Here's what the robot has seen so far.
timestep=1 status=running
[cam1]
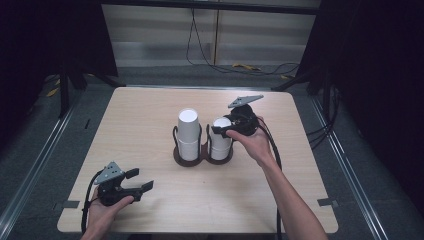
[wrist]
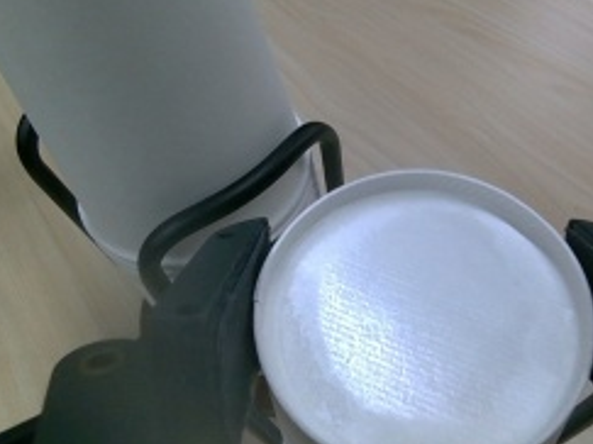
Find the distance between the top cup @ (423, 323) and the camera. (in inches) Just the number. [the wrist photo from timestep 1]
3.0
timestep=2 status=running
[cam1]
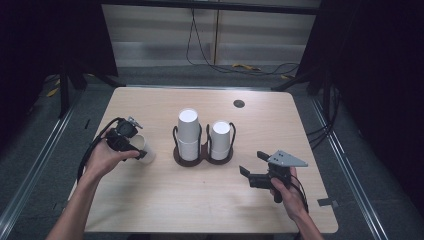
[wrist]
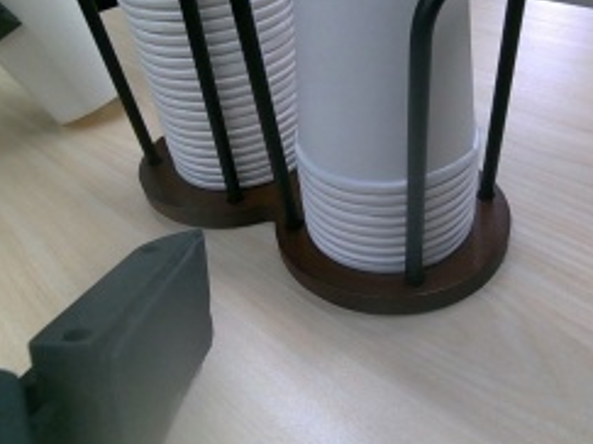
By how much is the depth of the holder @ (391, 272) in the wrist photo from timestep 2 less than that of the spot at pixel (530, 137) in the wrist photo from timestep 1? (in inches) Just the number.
3.6
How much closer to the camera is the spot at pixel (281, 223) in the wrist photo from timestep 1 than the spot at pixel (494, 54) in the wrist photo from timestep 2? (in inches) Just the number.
8.8
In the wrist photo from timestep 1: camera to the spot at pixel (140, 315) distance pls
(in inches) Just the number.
10.9
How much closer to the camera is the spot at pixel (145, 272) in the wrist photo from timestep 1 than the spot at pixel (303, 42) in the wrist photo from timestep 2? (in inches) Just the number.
1.3
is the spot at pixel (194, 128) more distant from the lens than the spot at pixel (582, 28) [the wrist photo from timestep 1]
no
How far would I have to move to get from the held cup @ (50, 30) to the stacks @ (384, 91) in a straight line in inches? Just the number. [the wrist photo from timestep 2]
9.9
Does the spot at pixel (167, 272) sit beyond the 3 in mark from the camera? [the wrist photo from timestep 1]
yes
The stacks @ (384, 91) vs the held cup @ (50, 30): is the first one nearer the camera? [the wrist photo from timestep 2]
yes
